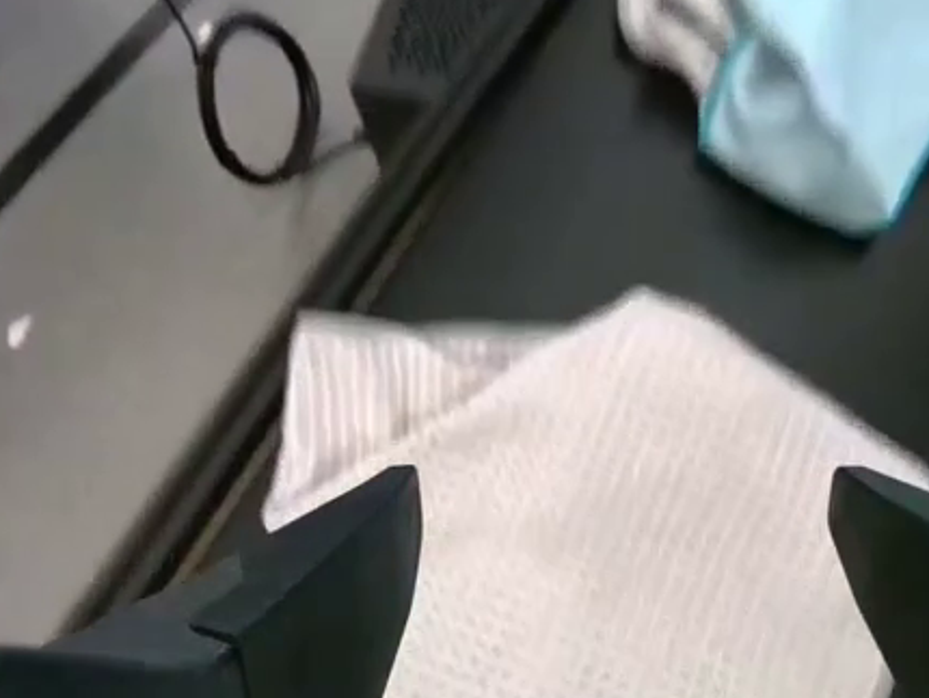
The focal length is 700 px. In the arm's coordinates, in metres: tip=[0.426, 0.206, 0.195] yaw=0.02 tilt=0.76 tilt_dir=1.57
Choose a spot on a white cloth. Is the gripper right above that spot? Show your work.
White cloth: pixel (638, 638)
Spot straight below the gripper: (583, 623)
Gap right in the picture: about 0.022 m
Gap up in the picture: about -0.005 m
Picture right, in the arm's axes = (cos(yaw), sin(yaw)) = (cos(0.02), sin(0.02)) = (1.000, 0.020)
Picture up, in the arm's axes = (-sin(yaw), cos(yaw)) = (-0.020, 1.000)
Move = gap right * picture right + gap up * picture up = 0.022 * (1.000, 0.020) + (-0.005) * (-0.020, 1.000) = (0.022, -0.005) m
Goal = tip + move = (0.426, 0.206) + (0.022, -0.005) = (0.448, 0.201) m
Length of the move = sqrt(0.022^2 + (-0.005)^2) = 0.023 m
Lined up (within 0.02 m)? 0.023 >= 0.02, so no
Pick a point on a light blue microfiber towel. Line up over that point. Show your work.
Light blue microfiber towel: pixel (850, 70)
Spot straight below the gripper: (583, 623)
Gap right in the picture: about 0.123 m
Gap up in the picture: about 0.235 m
Picture right, in the arm's axes = (cos(yaw), sin(yaw)) = (cos(0.02), sin(0.02)) = (1.000, 0.020)
Picture up, in the arm's axes = (-sin(yaw), cos(yaw)) = (-0.020, 1.000)
Move = gap right * picture right + gap up * picture up = 0.123 * (1.000, 0.020) + 0.235 * (-0.020, 1.000) = (0.118, 0.237) m
Goal = tip + move = (0.426, 0.206) + (0.118, 0.237) = (0.544, 0.443) m
Length of the move = sqrt(0.118^2 + 0.237^2) = 0.265 m
Lined up before moving (within 0.02 m)? 0.265 >= 0.02, so no
